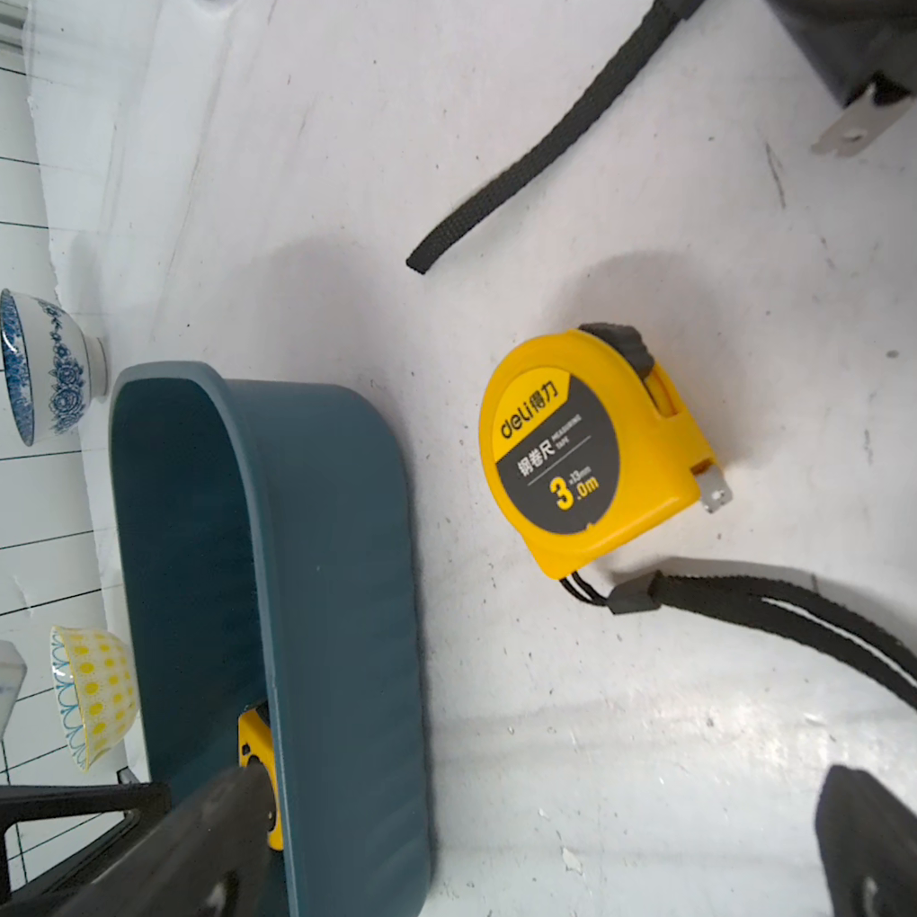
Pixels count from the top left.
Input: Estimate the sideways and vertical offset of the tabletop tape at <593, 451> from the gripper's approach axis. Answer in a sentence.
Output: Go 1.1 cm to the right and 2.5 cm up.
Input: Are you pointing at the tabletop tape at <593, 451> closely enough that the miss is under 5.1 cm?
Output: Yes.
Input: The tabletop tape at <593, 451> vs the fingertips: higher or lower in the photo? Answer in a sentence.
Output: The tabletop tape at <593, 451> is higher in the photo.
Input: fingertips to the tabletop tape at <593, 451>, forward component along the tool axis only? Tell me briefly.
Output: 6.6 cm more.
